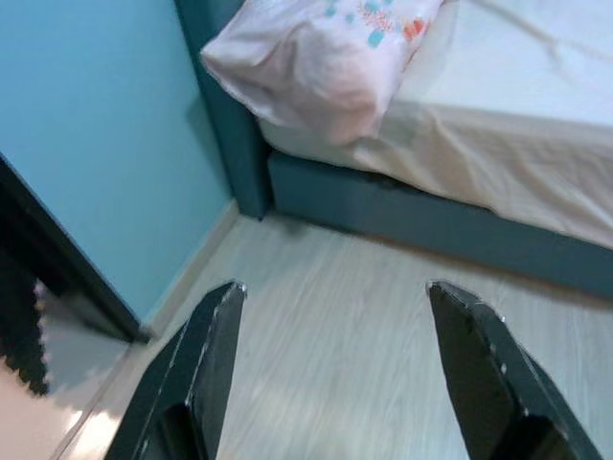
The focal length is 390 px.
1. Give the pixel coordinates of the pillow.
[321, 54]
